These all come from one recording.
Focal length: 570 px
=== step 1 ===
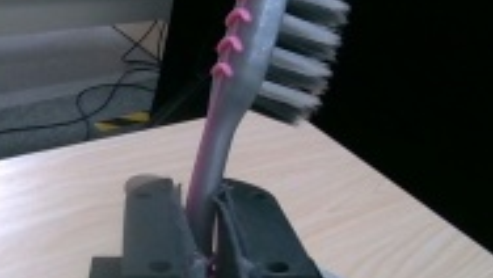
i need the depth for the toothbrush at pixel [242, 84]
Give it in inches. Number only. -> 3.8
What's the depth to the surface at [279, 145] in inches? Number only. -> 24.0
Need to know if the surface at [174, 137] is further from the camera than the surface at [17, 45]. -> no
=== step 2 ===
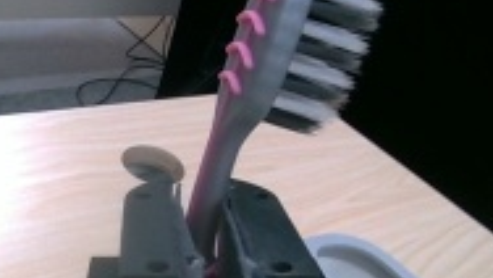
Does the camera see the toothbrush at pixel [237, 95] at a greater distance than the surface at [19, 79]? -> no
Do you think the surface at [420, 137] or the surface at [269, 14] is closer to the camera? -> surface at [269, 14]
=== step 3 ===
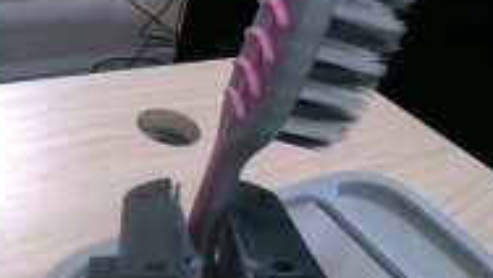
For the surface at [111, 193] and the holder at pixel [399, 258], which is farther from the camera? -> surface at [111, 193]
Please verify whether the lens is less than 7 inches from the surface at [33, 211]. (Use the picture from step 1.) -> no
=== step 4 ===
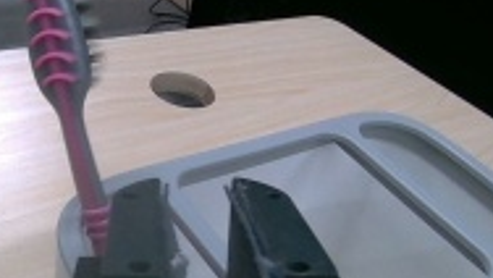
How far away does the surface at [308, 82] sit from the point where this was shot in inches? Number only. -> 19.3
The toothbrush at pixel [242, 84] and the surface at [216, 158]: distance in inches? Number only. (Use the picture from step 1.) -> 0.6
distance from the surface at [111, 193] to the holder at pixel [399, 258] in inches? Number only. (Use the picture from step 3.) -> 7.9
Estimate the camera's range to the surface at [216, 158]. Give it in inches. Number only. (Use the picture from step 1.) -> 4.0
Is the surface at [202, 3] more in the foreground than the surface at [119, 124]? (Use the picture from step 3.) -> no
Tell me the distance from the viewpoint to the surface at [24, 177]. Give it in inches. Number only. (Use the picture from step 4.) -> 11.9
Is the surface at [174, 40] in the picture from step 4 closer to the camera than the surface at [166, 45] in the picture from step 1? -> yes
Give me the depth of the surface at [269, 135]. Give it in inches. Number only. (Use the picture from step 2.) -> 20.8
